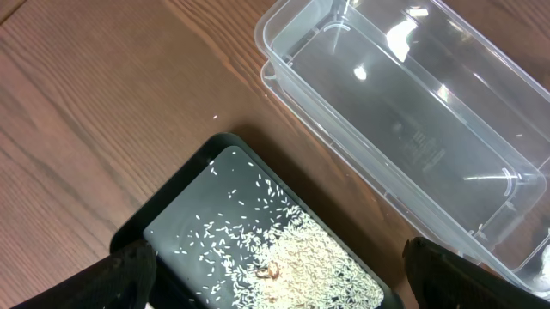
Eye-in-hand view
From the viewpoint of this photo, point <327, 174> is 32.5 cm away.
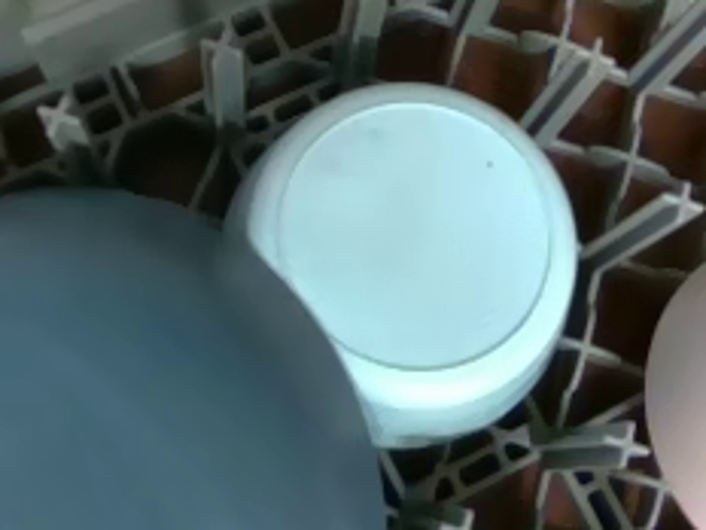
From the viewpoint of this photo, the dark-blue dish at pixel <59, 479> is 24.1 cm away.
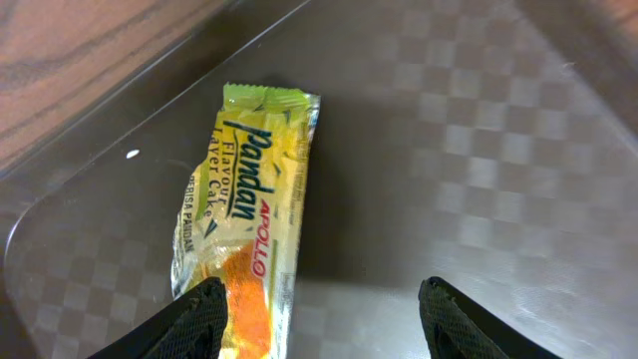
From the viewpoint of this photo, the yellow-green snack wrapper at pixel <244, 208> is 12.1 cm away.
